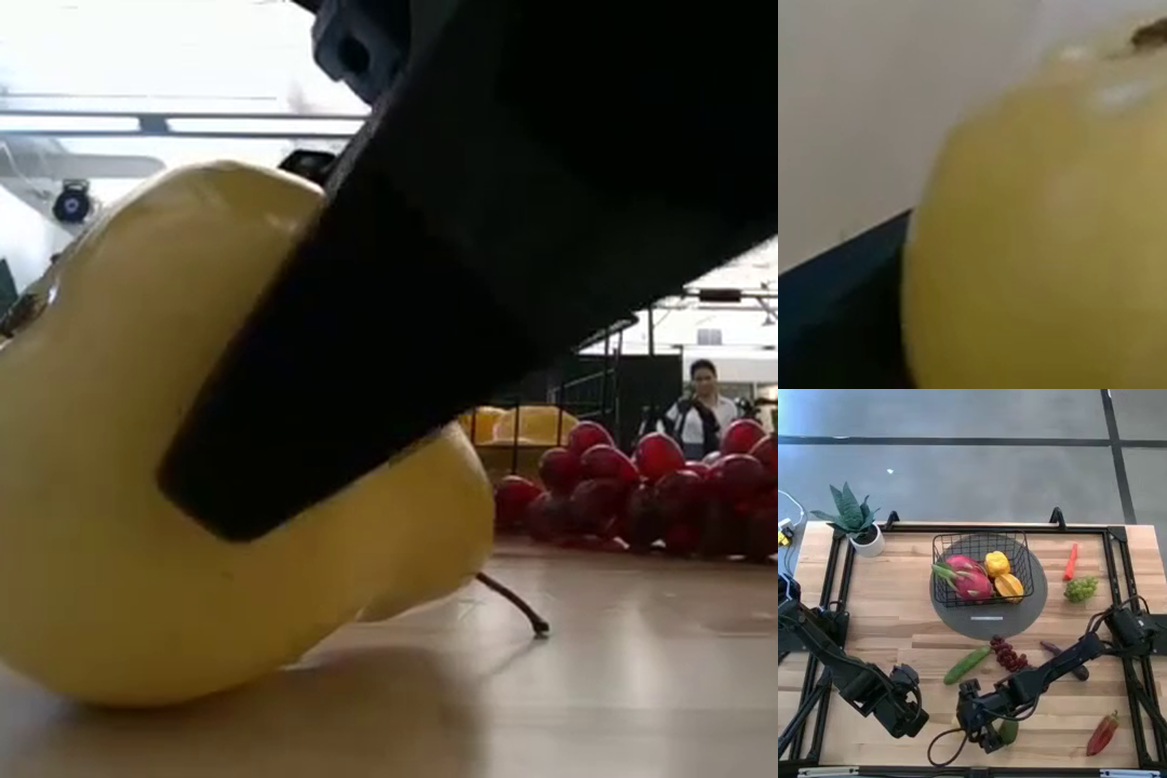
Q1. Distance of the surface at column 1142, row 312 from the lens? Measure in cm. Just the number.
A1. 6.9

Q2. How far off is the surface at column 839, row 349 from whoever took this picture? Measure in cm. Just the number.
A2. 8.3

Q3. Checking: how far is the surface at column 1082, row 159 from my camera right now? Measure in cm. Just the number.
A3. 7.3

